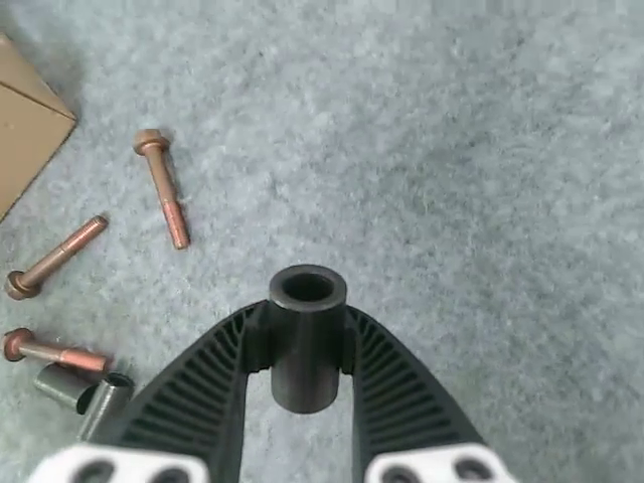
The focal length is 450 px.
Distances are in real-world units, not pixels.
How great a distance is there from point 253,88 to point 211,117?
0.103ft

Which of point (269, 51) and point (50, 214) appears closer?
point (269, 51)

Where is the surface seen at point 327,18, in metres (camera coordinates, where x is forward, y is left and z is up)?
(0.264, 0.002, 0.130)

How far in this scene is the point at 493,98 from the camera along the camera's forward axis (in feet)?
0.746

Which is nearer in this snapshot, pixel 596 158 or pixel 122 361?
pixel 596 158

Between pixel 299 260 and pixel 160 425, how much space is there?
164 mm

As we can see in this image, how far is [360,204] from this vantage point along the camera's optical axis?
23.9 cm

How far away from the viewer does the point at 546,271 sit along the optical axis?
0.206 meters

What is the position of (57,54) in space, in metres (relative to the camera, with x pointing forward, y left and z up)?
(0.332, 0.200, 0.137)

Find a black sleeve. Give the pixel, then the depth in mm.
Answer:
(307, 352), 114 mm

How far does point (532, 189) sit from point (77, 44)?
322 mm

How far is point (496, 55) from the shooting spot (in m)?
0.230

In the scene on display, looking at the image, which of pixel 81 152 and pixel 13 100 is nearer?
pixel 13 100

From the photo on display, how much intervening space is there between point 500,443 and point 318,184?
0.153 meters

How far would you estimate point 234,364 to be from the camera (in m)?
0.102

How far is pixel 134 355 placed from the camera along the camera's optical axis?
26.5 centimetres

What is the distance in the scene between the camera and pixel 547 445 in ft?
0.634

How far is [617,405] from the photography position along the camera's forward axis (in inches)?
7.42
